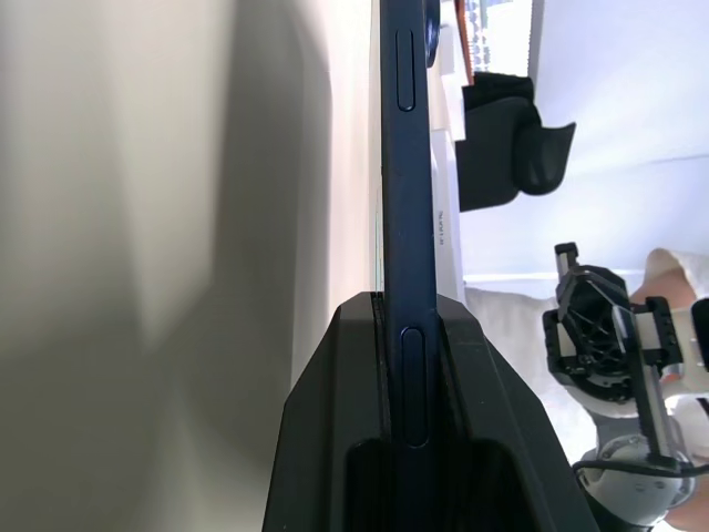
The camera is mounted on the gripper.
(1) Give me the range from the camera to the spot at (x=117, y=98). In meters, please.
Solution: ~0.075 m
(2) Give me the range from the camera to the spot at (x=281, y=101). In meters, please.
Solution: ~0.131 m
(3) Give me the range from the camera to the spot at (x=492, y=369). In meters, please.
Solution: ~0.067 m
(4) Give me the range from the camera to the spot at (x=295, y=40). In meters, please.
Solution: ~0.145 m
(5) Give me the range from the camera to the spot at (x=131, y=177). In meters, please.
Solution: ~0.076 m
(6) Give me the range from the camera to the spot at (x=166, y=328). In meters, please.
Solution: ~0.079 m
